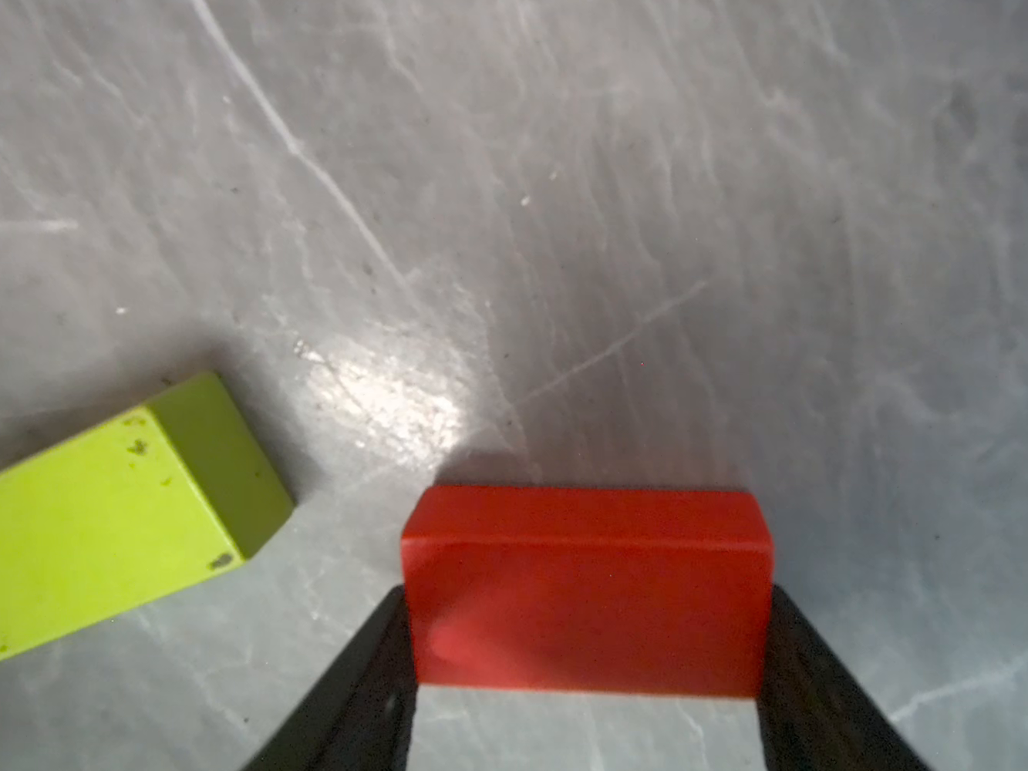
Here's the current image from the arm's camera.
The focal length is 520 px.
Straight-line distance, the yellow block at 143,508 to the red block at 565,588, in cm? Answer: Approximately 7.1cm.
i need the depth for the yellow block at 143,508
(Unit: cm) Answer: Looks like 8.6cm.
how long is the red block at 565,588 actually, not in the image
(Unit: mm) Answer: About 60mm.
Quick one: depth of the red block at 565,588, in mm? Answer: 85mm.
